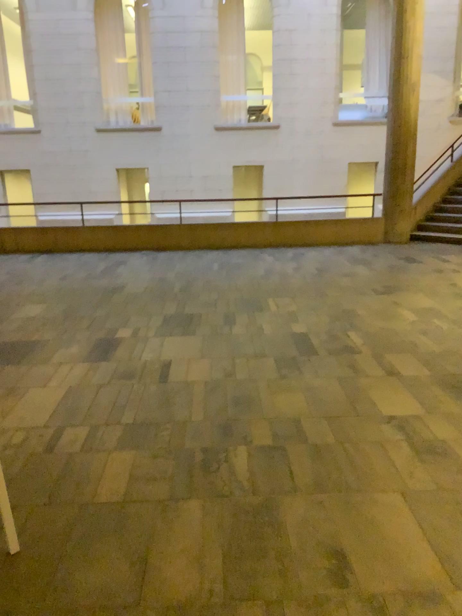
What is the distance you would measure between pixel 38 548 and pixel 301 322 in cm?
321

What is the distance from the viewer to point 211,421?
3152 mm

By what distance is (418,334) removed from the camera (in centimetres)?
449

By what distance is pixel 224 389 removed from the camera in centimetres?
359

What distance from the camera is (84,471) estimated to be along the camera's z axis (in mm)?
2637

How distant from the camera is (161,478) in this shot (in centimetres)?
257

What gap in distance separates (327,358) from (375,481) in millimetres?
1608

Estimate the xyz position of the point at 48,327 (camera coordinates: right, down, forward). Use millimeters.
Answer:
(-1697, 243, 4801)

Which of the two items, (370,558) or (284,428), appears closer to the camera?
(370,558)

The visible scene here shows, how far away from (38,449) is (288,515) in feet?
4.72

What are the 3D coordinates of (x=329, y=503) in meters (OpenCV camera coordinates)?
(0.46, 0.93, 2.37)

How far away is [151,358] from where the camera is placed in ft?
13.5

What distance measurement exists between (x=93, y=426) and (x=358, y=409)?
5.39 feet

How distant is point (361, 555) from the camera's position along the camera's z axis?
6.70 ft

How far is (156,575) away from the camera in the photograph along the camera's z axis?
1.97m

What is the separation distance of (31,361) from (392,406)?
2761mm

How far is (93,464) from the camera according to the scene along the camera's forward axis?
270 cm

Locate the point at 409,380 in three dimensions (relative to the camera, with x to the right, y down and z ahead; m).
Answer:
(1.27, 0.56, 3.66)

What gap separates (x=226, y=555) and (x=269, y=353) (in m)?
2.24

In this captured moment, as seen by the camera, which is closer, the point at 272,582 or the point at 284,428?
the point at 272,582
